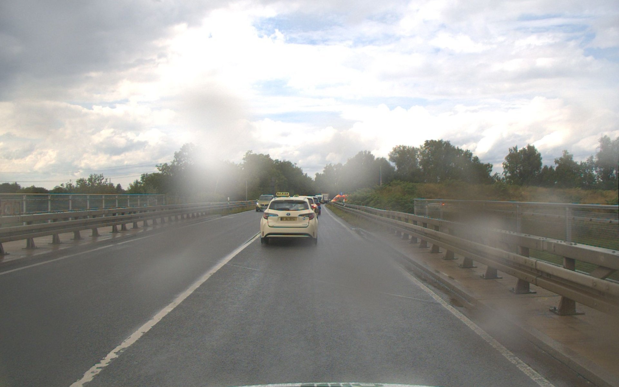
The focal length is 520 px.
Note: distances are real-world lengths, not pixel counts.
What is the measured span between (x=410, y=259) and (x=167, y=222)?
638 inches

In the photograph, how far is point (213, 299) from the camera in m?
7.47

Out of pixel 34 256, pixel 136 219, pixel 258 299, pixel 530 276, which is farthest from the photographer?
pixel 136 219

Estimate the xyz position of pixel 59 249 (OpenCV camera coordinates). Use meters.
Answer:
(-6.51, 1.43, 13.29)

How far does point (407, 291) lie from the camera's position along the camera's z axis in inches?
323

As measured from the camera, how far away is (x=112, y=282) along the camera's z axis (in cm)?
881

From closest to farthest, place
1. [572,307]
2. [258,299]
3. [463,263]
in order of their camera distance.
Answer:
[572,307], [258,299], [463,263]

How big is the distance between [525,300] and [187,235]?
1408 cm

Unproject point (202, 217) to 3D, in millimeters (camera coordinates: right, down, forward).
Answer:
(-6973, 1604, 32494)

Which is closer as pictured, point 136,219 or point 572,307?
point 572,307

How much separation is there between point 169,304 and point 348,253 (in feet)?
23.6

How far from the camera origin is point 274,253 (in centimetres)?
1326

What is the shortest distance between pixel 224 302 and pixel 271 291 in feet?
3.54

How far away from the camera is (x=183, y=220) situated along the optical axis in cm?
2844

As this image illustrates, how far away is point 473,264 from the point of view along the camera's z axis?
10352 millimetres

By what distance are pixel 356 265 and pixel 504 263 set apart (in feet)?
13.1

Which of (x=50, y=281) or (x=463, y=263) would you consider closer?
(x=50, y=281)

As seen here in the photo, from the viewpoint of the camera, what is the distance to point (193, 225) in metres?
25.7

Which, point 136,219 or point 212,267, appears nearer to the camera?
point 212,267

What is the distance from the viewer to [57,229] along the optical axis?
13.9 meters

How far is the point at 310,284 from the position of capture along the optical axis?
882cm

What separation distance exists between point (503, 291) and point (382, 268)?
360 centimetres

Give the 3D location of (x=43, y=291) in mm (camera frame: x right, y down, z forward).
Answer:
(-4085, 1448, 7828)
